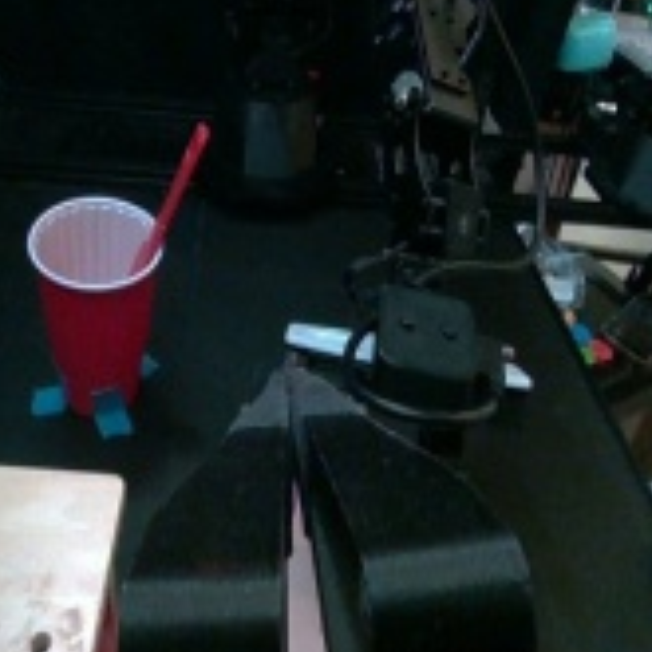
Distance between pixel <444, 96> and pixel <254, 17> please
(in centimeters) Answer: ~32 cm
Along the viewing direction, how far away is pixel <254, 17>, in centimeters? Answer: ~69 cm
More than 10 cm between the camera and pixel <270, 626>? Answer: nope
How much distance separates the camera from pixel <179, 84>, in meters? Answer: ~0.93 m
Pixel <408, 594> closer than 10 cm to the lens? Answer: yep
